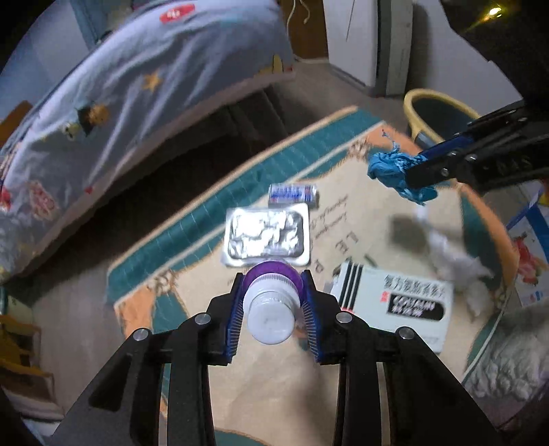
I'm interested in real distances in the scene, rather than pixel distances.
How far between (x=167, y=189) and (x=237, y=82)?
1.507 ft

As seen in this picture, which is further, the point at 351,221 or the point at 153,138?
the point at 153,138

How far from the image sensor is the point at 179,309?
0.694 ft

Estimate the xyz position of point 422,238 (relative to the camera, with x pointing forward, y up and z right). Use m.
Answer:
(0.200, -0.014, 0.171)

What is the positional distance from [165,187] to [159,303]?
21.14 inches

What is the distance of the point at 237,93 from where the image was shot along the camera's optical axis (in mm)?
331

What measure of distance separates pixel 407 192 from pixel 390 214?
0.282 feet

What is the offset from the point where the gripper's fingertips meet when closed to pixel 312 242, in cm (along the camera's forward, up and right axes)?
(9.5, 1.8, 4.1)

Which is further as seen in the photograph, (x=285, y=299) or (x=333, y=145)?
(x=333, y=145)

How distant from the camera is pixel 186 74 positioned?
0.284 meters

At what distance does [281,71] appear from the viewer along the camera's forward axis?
1.010 ft

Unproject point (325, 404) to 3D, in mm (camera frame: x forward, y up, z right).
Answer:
(142, -167, 48)

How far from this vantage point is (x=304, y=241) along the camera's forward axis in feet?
0.738

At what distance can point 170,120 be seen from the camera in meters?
0.338

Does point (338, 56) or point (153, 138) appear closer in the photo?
point (153, 138)

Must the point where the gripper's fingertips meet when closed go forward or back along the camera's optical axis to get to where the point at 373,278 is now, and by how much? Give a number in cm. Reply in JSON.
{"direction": "forward", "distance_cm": 4.8}

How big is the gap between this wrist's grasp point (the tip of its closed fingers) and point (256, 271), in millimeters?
27

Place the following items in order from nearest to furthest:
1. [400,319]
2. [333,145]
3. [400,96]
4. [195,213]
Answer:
1. [400,319]
2. [195,213]
3. [333,145]
4. [400,96]

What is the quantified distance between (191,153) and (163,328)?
26.06 inches

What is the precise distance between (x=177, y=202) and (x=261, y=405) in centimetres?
58.9

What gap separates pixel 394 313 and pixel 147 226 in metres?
0.667

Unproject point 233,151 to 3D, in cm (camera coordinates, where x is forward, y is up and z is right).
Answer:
(66.5, 25.1, -13.6)

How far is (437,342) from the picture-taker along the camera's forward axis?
13.0 cm

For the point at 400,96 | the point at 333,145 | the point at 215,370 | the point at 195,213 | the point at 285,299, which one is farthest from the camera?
the point at 400,96

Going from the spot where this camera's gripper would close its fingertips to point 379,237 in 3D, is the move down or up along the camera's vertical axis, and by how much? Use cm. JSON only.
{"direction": "up", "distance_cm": 2.2}

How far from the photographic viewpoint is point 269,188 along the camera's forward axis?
268 millimetres

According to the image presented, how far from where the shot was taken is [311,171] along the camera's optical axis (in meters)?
0.272
